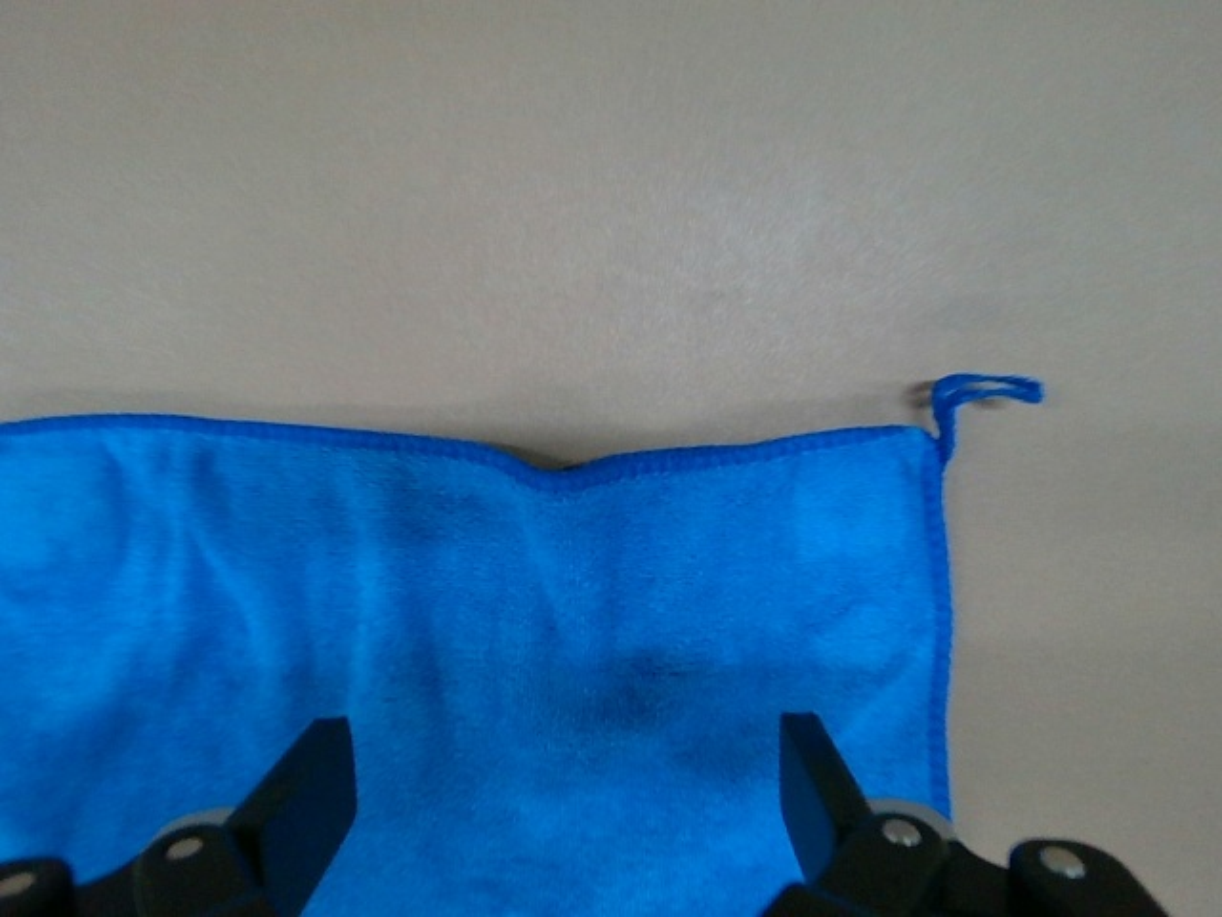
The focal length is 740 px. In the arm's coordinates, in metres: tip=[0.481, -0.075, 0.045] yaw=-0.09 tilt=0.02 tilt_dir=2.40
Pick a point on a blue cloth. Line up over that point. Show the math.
Blue cloth: pixel (562, 658)
Going straight down, the gripper lands at: (578, 656)
Gap right in the image ≈ -0.005 m
Gap up in the image ≈ 0.000 m
Image right, in the arm's axes = (cos(yaw), sin(yaw)) = (cos(-0.09), sin(-0.09)) = (0.996, -0.090)
Image up, in the arm's axes = (-sin(yaw), cos(yaw)) = (0.090, 0.996)
Move = gap right · image right + gap up · image up = -0.005 · (0.996, -0.090) + 0.000 · (0.090, 0.996) = (-0.005, 0.000) m
New position = tip + move = (0.481, -0.075) + (-0.005, 0.000) = (0.476, -0.075) m
Length of the move = √((-0.005)² + 0.000²) = 0.005 m
Already lined up (within 0.02 m)? 0.005 < 0.02, so yes
